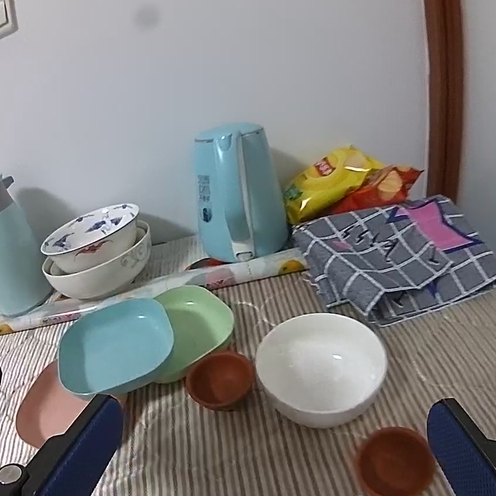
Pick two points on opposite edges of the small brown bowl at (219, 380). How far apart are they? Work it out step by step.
Physical span ≈ 7.2 cm
Edge pixels: (197, 403), (244, 356)
Span in pixels = sqrt((244 - 197)^2 + (403 - 356)^2) = 66 px
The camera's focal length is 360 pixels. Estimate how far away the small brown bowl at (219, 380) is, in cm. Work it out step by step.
Depth = focal length * physical span / span in pixels = 360 * 7.2 / 66 = 39.3 cm
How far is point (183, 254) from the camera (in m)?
0.63
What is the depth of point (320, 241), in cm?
47.9
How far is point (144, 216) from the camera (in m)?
0.65
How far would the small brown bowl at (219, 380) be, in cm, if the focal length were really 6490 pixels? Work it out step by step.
Depth = focal length * physical span / span in pixels = 6490 * 7.2 / 66 = 708.0 cm
